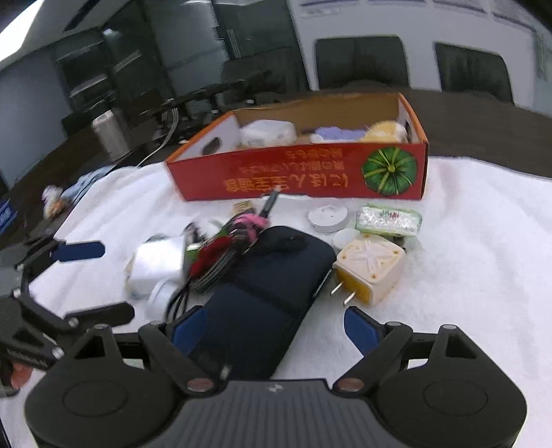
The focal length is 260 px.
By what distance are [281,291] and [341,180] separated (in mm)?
151

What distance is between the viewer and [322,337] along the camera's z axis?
0.174 m

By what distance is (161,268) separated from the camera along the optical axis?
222 millimetres

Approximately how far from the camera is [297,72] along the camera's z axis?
1.174m

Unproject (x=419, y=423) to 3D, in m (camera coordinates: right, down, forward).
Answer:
(0.030, 0.037, 0.038)

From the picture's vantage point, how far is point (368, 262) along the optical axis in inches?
6.81

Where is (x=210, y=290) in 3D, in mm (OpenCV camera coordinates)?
(-58, 36, 213)

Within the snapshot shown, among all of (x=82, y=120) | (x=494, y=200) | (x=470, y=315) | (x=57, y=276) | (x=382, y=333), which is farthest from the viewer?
(x=82, y=120)

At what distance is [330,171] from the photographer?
258mm

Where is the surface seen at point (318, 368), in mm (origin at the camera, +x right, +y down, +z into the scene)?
(28, 80, 158)

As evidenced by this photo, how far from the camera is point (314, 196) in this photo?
0.291m

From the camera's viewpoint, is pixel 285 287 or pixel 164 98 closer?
pixel 285 287

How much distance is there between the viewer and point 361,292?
176 millimetres

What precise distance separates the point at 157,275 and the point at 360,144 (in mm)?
229

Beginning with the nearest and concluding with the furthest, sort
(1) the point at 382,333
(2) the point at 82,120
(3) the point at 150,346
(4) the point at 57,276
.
(3) the point at 150,346 < (1) the point at 382,333 < (4) the point at 57,276 < (2) the point at 82,120

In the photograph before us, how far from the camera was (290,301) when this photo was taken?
167 mm

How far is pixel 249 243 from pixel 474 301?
0.188 meters

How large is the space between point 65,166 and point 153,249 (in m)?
1.794

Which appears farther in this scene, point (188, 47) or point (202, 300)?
point (188, 47)

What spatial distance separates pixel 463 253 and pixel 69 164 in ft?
6.740

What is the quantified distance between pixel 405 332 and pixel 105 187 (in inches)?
25.14

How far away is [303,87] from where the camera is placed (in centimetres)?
122.1

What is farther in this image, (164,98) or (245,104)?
(164,98)
